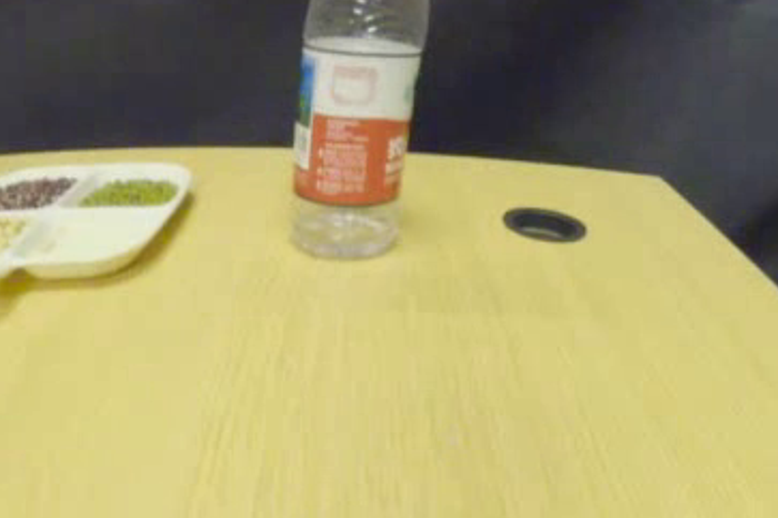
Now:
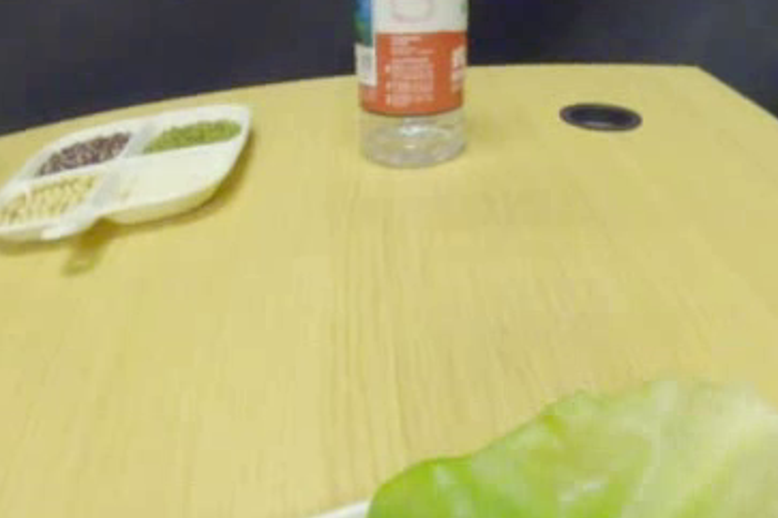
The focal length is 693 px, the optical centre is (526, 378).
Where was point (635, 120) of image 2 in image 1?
[579, 231]
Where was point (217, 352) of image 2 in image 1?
[89, 430]
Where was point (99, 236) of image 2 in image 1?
[15, 286]
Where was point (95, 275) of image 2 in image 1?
[2, 325]
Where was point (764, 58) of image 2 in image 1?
[735, 171]
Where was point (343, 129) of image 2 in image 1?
[279, 208]
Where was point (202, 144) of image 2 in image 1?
[135, 205]
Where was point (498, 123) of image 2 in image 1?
[437, 219]
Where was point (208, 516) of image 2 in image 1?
out of view
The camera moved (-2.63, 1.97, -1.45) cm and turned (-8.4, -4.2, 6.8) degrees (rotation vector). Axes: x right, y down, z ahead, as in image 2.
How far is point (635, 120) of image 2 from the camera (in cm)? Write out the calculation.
Same point in image 1: (579, 231)
Lens distortion: too large to triangulate
Depth: about 45.9 cm
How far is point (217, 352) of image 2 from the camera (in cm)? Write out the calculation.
Same point in image 1: (89, 430)
Lens distortion: too large to triangulate
Depth: about 25.6 cm
